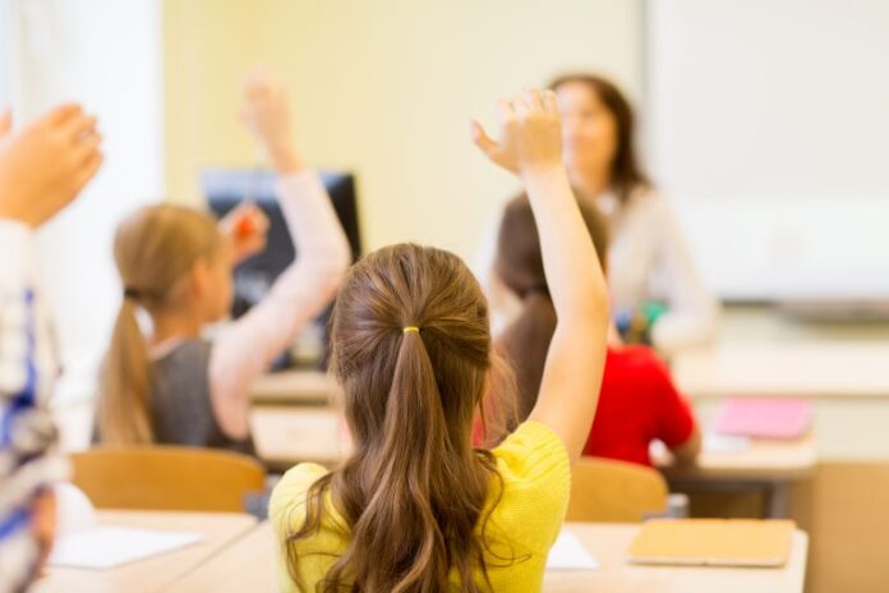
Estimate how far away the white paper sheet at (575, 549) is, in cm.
279.0
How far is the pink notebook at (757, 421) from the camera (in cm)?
478.5
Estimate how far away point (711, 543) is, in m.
2.82
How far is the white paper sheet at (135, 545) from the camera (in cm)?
293.3
